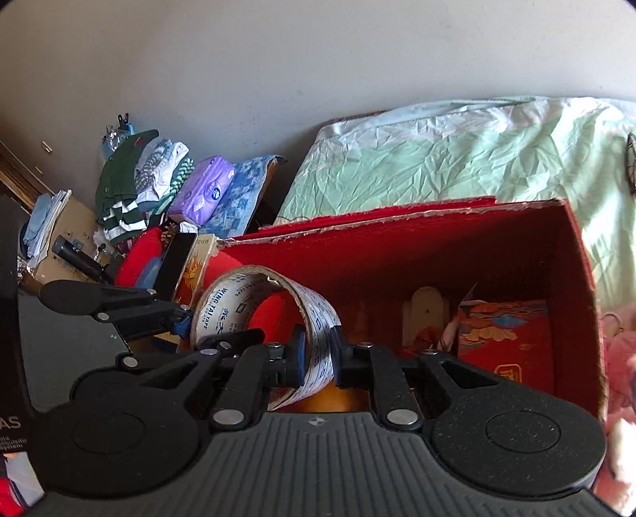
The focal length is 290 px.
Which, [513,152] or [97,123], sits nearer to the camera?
[513,152]

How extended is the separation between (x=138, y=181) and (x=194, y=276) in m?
0.289

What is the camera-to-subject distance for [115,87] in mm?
604

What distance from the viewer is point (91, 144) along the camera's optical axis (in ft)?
2.884

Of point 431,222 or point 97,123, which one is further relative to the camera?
point 97,123

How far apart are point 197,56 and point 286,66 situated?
0.212m

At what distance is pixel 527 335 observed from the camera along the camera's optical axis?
0.605 feet

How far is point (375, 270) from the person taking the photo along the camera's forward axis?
261 mm

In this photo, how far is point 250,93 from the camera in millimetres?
567

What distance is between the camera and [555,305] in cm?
16.9

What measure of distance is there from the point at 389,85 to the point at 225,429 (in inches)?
21.96

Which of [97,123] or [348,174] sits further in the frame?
[97,123]

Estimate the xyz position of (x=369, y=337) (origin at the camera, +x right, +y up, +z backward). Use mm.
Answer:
(52, -80, -292)

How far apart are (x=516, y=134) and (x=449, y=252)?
28.4 cm

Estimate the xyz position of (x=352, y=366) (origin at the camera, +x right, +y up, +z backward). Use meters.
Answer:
(0.011, -0.036, -0.095)

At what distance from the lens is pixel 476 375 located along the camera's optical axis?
0.231 feet

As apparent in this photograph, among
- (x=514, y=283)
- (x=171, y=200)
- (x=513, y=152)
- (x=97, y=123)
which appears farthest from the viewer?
(x=97, y=123)

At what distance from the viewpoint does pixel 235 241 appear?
0.256 metres

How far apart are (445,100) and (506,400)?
0.535 meters

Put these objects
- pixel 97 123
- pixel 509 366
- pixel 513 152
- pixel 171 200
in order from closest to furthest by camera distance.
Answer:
pixel 509 366, pixel 513 152, pixel 171 200, pixel 97 123

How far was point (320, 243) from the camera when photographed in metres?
0.239

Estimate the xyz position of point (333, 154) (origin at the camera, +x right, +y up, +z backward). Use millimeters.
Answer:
(26, 178, -487)

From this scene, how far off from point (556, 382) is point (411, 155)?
355 millimetres
